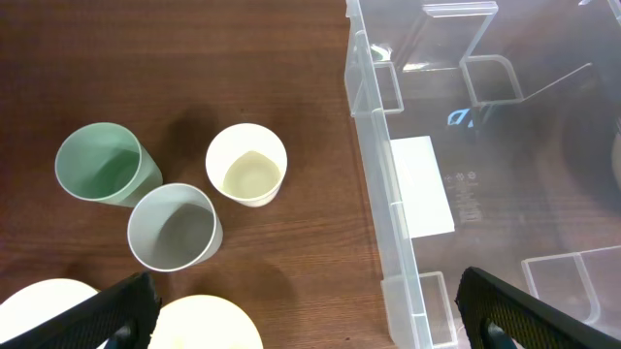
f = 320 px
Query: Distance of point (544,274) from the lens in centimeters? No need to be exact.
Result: 37
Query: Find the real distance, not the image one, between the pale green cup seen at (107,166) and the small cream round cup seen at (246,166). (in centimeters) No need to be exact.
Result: 15
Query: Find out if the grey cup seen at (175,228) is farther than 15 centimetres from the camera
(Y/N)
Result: Y.
